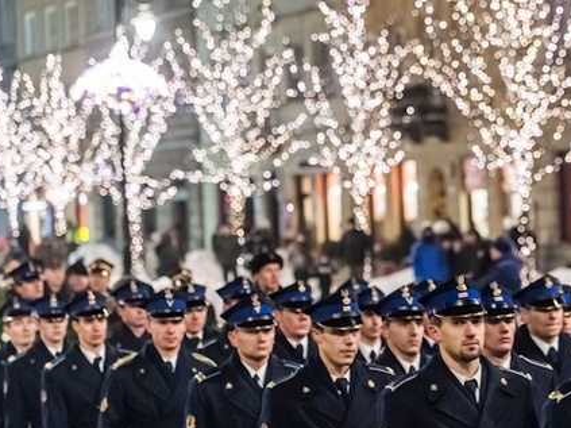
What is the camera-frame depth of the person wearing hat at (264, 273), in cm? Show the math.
Edge pixels: (267, 252), (267, 295)
Physical size across the view ~ 34.1 cm
Apparent size = 295 - 252 = 43 px
Focal length ~ 2020 px
Depth = focal length * physical size / apparent size = 2020 * 34.1 / 43 = 1601.9 cm
